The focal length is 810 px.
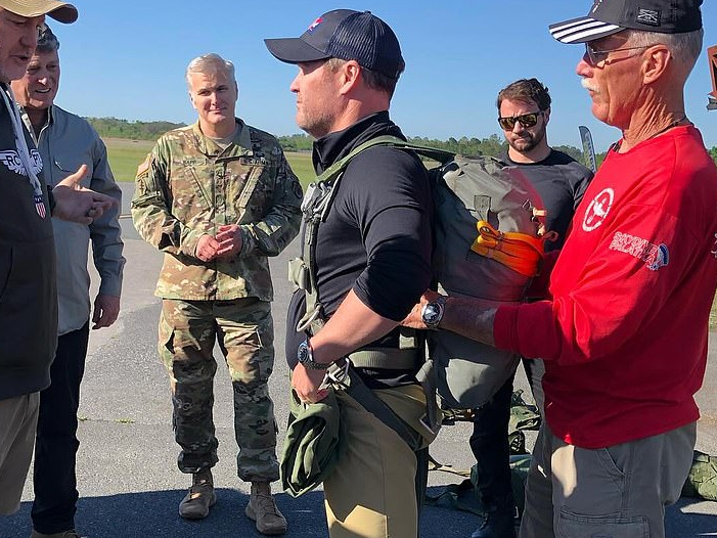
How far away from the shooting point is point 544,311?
2.26 metres

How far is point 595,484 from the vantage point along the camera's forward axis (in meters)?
2.28

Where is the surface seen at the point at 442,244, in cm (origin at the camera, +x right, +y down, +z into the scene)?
(25, -7, 244)

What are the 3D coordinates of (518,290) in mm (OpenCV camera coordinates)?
(473, 66, 2430)

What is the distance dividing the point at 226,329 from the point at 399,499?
2.15 meters

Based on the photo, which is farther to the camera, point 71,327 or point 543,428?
point 71,327

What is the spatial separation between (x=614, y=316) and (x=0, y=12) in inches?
84.3

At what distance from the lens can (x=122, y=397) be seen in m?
6.51

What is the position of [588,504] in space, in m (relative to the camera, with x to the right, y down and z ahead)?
(0.65, 0.66, 2.28)

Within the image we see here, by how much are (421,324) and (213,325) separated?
233cm

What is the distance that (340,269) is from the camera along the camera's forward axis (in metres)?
2.52

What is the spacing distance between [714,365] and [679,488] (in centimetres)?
679

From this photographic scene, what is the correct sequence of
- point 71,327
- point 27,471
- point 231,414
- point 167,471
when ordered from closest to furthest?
point 27,471 → point 71,327 → point 167,471 → point 231,414

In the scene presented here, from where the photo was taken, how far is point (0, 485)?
2.81 metres

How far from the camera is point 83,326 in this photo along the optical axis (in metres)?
4.12

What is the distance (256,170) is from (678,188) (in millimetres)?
2771

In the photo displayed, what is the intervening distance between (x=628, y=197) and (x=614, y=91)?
38cm

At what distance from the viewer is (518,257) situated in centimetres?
239

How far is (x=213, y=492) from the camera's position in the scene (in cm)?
459

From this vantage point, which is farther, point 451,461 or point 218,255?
point 451,461

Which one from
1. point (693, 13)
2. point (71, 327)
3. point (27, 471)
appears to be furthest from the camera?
point (71, 327)

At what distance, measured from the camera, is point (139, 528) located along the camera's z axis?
4275 millimetres
